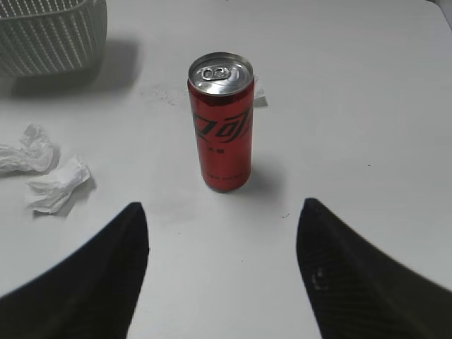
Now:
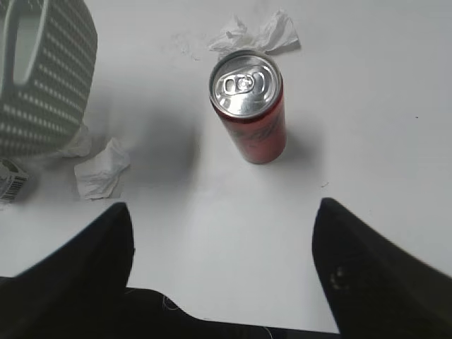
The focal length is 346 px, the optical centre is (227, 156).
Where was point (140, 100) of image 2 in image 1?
[112, 130]
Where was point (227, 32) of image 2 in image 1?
hidden
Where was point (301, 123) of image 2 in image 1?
[265, 161]
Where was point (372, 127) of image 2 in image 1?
[329, 170]
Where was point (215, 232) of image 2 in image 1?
[166, 255]
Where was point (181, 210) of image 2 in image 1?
hidden
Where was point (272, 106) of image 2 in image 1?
[244, 93]
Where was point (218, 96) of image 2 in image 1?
[196, 81]
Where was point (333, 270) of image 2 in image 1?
on the gripper
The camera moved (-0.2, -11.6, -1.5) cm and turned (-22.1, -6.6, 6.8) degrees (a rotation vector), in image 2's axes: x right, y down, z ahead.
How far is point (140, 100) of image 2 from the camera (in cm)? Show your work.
Match in image 1: (112, 130)
Lens distortion: small
Corrected for the turn = (112, 130) rotated by (22.1, 6.6, -6.8) degrees = (135, 1)
Parallax in y = 1 - 100 = -99 px
Pixels from centre = 1 - 156 = -155 px
Depth = (focal length * move down - pixels from centre * move ahead) / parallax = (346 * (-11.6) - (-155) * (-1.5)) / (-99) = (-4013.6 - 232.5) / (-99) = -4246.1 / (-99) = 42.9 cm
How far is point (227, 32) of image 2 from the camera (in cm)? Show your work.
Match in image 1: hidden, so can't triangulate
Depth ~ 38.5 cm
